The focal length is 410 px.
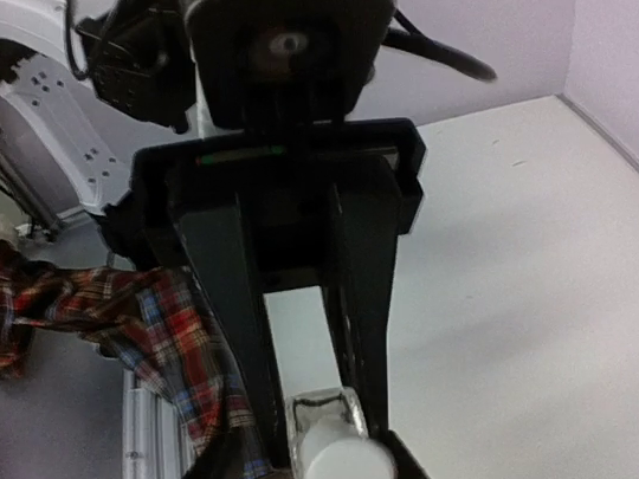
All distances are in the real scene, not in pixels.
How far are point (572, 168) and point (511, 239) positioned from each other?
0.19 m

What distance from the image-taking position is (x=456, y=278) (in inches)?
18.57

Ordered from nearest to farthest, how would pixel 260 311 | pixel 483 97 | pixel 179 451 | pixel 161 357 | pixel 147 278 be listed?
1. pixel 260 311
2. pixel 179 451
3. pixel 161 357
4. pixel 147 278
5. pixel 483 97

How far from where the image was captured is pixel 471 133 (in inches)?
25.27

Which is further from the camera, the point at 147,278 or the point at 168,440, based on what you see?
the point at 147,278

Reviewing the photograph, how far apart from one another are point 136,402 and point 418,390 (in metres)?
0.33

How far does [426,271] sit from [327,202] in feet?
1.28

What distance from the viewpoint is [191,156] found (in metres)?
0.13

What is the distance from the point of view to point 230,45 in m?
0.07

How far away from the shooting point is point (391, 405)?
39.0 centimetres

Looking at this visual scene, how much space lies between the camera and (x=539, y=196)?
527 millimetres

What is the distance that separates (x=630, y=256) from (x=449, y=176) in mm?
290

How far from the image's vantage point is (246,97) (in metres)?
0.09

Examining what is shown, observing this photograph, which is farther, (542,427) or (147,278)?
(147,278)

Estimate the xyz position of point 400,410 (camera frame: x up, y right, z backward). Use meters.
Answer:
(-0.174, 0.083, -0.384)

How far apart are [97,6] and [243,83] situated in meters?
0.23

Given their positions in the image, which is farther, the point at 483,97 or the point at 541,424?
the point at 483,97

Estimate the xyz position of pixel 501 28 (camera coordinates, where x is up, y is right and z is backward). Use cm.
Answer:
(36.0, 31.4, -59.0)

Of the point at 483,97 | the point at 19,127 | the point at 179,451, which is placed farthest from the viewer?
the point at 483,97

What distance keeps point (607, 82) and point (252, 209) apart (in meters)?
0.75

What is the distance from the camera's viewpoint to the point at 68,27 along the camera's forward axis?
0.685 ft

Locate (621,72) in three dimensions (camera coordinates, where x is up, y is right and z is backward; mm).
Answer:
(281, 515, -521)

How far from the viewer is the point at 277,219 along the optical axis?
5.01 inches
